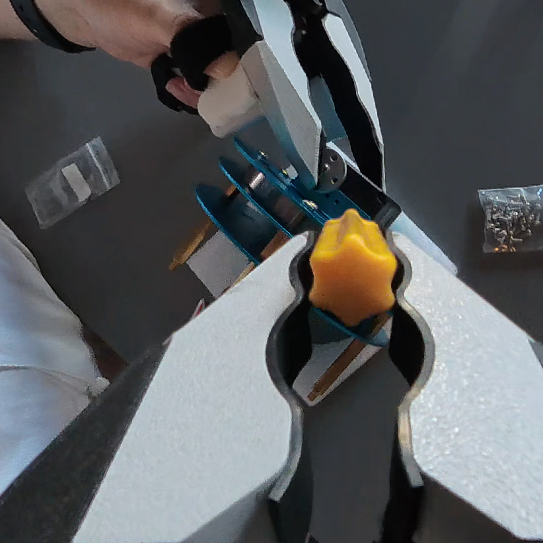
How far away from the viewer does the spot at (x=51, y=270) sit? I need it in cm. No need to be exact. Just the number. -> 38
How far away from the viewer does the spot at (x=459, y=119) sit? I need it in cm. No need to be exact. Just the number. -> 32
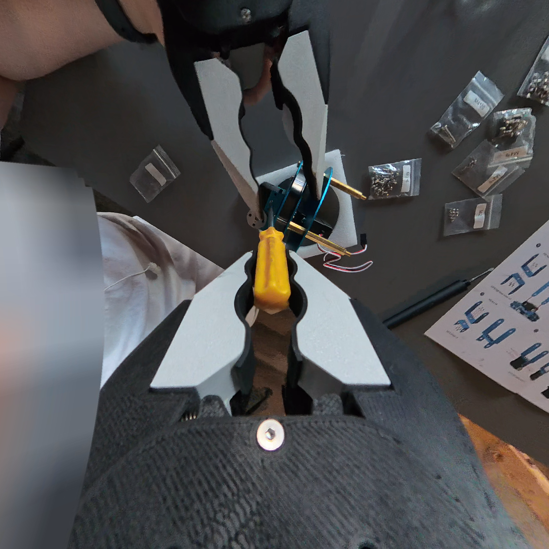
How far away from the viewer does the spot at (x=373, y=58) sit? I need it in cm. No need to be exact. Just the number. -> 24
How far away from the viewer does the spot at (x=170, y=207) sit? I need it in cm. No need to be exact. Just the number. -> 31
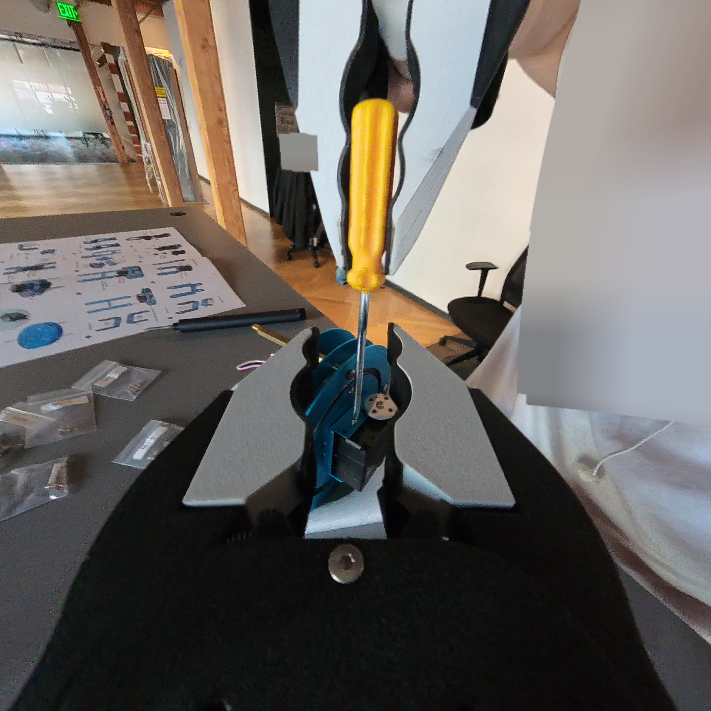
How far away from the viewer does the spot at (x=199, y=241) sit? I need it in cm. No need to be exact. Just the number. -> 61
How far away from the viewer does the spot at (x=532, y=493) sit? I need it in cm. No need to be exact. Just the number. -> 6
